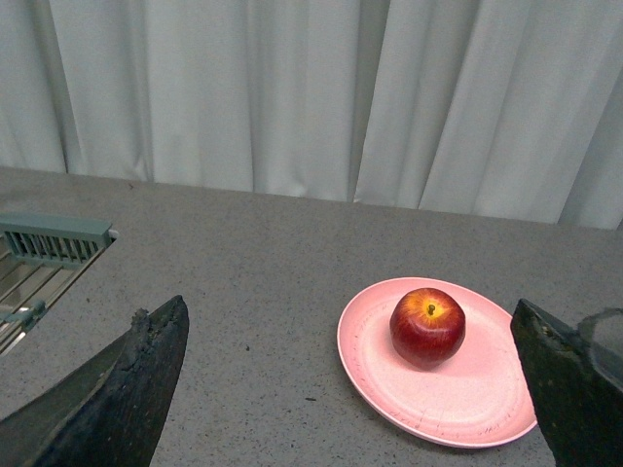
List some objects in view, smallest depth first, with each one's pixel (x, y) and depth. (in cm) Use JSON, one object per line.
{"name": "red apple", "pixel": [427, 326], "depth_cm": 39.5}
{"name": "pink plate", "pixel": [480, 397], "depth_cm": 40.3}
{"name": "white curtain", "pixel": [497, 108], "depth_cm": 62.7}
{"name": "gray-green dish rack", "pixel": [42, 256], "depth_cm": 66.8}

